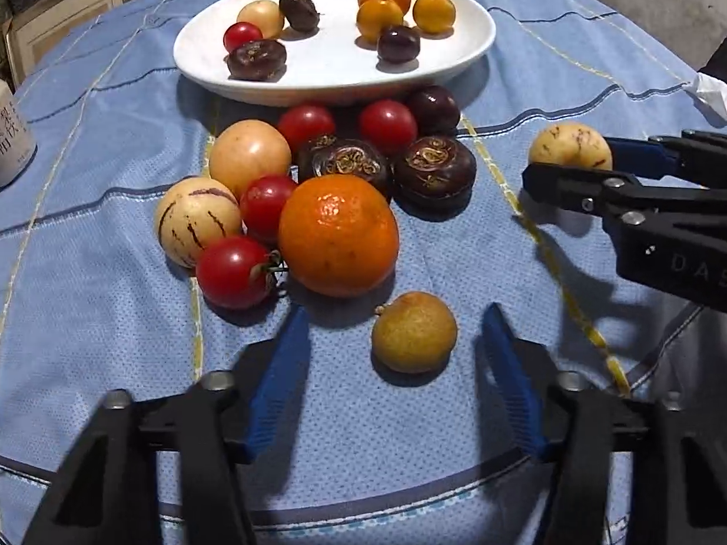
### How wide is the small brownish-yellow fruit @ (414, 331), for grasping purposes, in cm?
Roughly 2.8 centimeters.

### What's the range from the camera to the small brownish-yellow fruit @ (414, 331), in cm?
11.2 centimeters or so.

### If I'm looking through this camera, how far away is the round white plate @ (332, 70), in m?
The depth is 0.238 meters.

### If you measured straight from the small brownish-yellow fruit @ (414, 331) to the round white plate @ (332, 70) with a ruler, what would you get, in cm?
My estimate is 19.6 centimeters.

